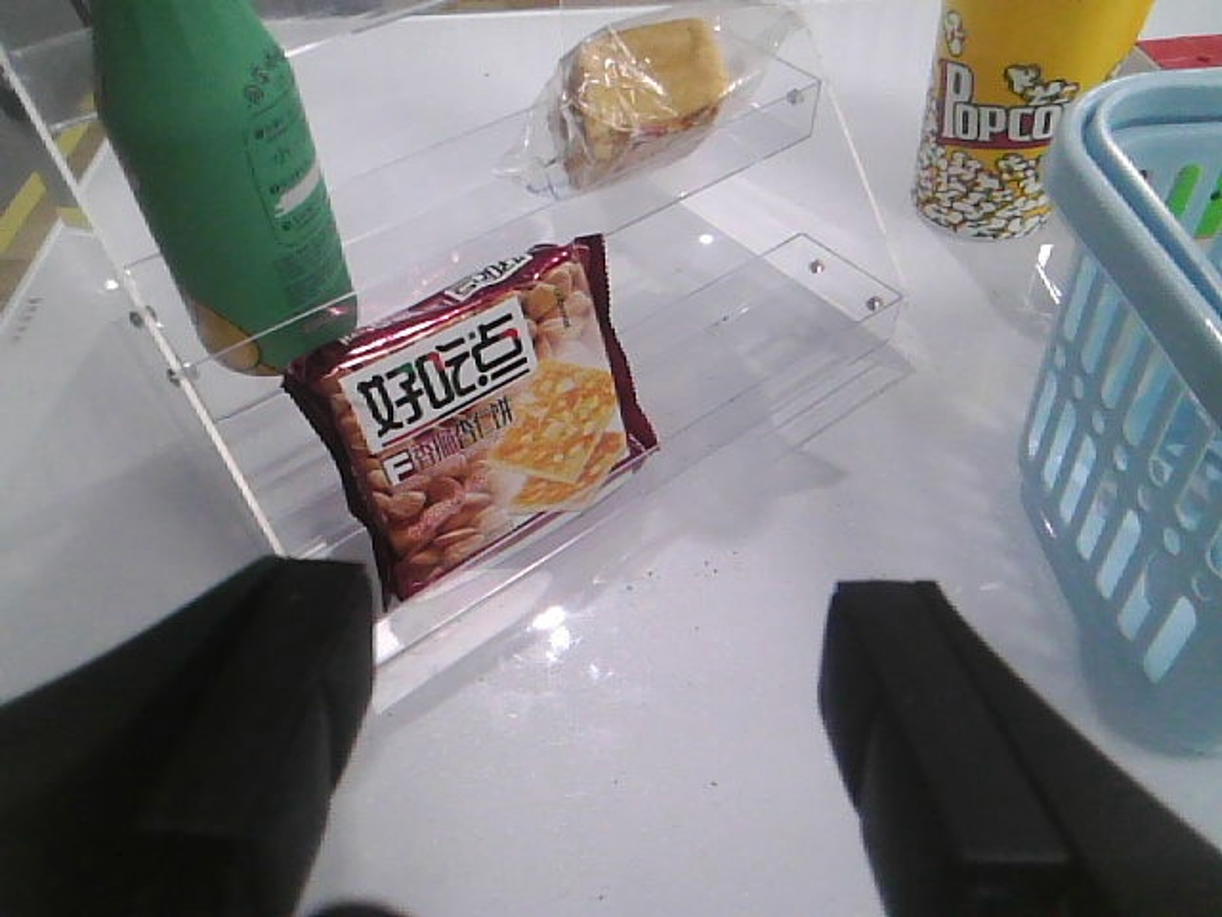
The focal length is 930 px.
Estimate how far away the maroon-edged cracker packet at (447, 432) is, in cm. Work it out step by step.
True size: about 13.4 cm
Edge pixels: (344, 483), (620, 348)
Size in pixels = sqrt((620 - 344)^2 + (483 - 348)^2) = 307 px
Depth = focal length * true size / size in pixels = 930 * 13.4 / 307 = 40.6 cm
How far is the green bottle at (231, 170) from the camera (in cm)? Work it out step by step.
True size: about 6.3 cm
Edge pixels: (137, 202), (311, 144)
Size in pixels = sqrt((311 - 137)^2 + (202 - 144)^2) = 183 px
Depth = focal length * true size / size in pixels = 930 * 6.3 / 183 = 32.0 cm
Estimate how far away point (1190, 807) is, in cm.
35.4
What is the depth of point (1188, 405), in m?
0.306
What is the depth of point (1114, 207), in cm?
30.7
